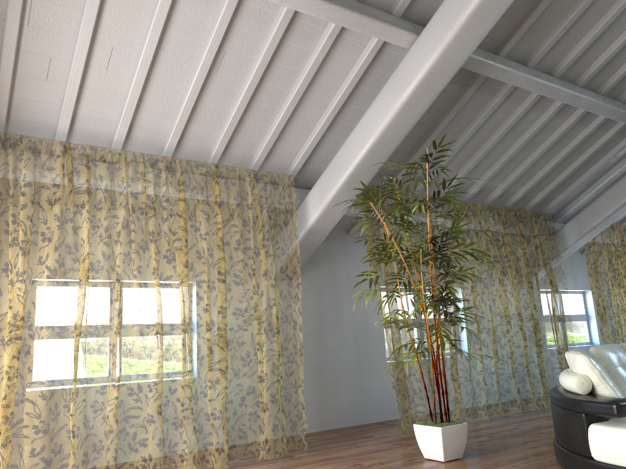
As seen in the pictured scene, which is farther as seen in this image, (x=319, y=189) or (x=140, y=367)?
(x=140, y=367)

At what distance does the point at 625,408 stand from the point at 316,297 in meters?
3.61

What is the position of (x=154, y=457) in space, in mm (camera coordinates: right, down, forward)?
(-2896, 4084, 9935)

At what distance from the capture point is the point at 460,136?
582 cm

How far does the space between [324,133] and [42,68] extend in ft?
8.04

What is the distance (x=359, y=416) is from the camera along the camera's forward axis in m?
6.25

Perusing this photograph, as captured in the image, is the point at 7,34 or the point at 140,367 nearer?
the point at 7,34

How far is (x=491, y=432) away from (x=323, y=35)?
4010 millimetres

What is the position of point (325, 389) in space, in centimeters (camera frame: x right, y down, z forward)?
(14, 174, 607)

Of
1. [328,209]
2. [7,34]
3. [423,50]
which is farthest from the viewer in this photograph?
[328,209]

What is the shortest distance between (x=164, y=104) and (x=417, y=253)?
7.77 ft

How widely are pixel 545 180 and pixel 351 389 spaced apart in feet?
12.3

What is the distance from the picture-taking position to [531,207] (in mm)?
7499

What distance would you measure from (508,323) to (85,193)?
34.4 feet

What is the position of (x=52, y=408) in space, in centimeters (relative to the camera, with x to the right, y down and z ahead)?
(-499, 334, 1037)

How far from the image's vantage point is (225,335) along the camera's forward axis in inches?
594

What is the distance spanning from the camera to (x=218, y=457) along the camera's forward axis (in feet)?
31.0

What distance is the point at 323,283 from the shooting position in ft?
20.8

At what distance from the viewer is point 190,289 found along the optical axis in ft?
35.8

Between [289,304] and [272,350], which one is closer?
[272,350]

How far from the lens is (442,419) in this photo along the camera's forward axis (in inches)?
168

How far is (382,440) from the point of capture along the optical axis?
5.16 metres

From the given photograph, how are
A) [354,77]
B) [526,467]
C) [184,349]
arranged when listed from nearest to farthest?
[526,467], [354,77], [184,349]
